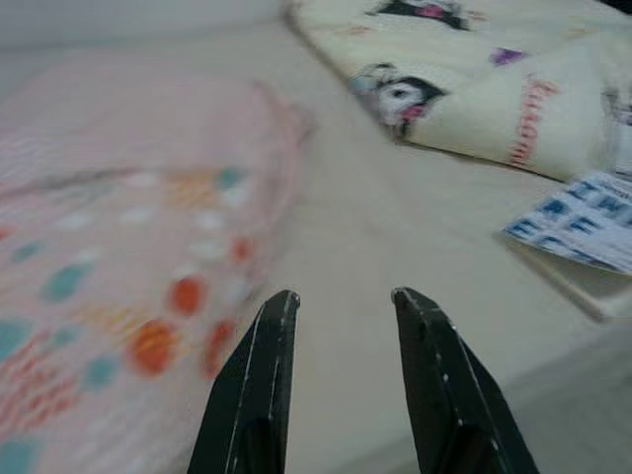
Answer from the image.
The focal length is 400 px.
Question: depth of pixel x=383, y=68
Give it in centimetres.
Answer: I'd say 69.5 cm.

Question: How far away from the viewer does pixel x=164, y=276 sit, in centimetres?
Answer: Depth: 31.6 cm.

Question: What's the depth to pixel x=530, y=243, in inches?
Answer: Pixel x=530, y=243 sits about 18.9 in away.

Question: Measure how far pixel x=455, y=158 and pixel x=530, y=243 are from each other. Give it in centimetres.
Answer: Best guess: 19.2 cm.

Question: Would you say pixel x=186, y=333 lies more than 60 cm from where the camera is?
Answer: No

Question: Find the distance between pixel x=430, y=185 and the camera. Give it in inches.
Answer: I'd say 22.6 in.

